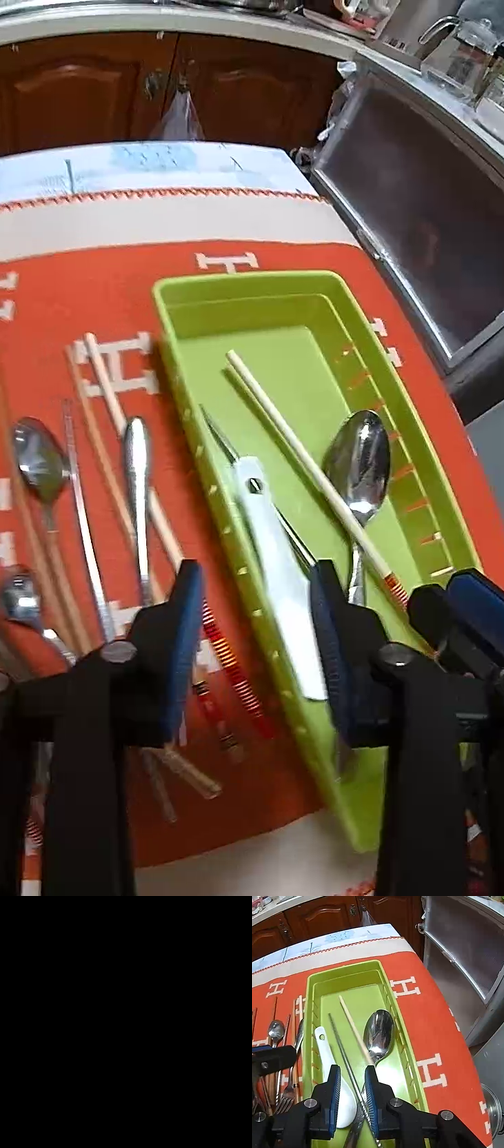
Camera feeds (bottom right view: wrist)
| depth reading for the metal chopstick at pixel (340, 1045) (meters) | 0.226 |
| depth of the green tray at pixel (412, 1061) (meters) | 0.163 |
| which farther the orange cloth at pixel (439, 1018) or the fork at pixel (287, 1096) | orange cloth |
